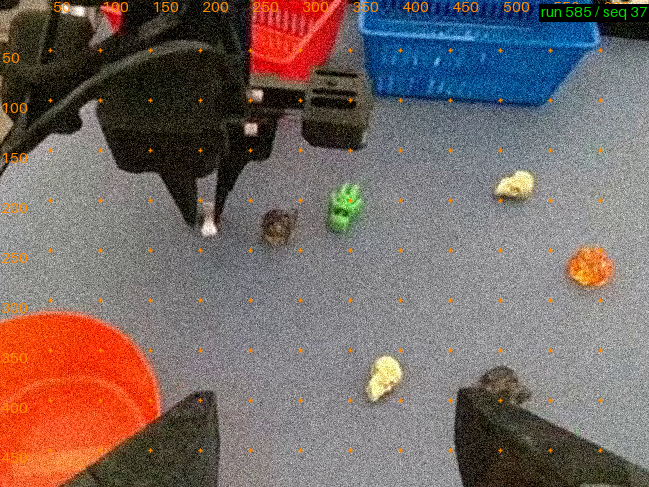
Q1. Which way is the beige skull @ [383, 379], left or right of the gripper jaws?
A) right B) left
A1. A) right

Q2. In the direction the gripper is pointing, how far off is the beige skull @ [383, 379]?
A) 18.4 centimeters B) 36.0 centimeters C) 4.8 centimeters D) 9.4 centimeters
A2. A) 18.4 centimeters

